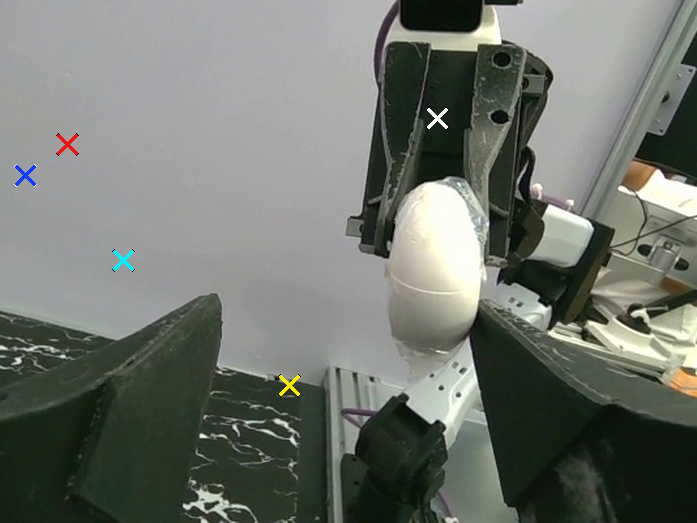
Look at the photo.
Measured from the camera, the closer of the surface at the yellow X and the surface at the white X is the surface at the white X.
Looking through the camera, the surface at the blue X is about 71.5 cm away.
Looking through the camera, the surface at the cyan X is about 76.7 cm away.
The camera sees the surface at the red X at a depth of 70.4 cm.
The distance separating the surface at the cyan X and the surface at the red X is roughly 18.3 cm.
